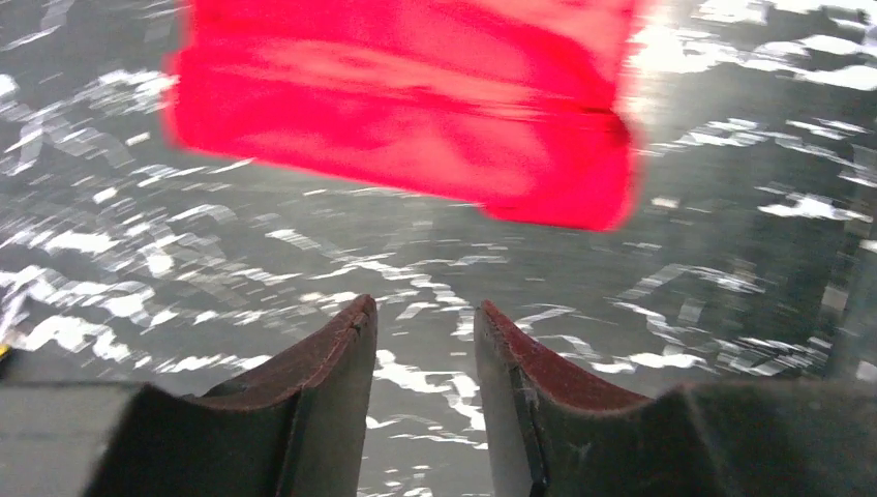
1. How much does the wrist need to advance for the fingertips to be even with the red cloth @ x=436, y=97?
About 137 mm
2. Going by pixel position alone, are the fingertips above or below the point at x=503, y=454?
Above
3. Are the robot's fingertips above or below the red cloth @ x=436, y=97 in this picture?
Below
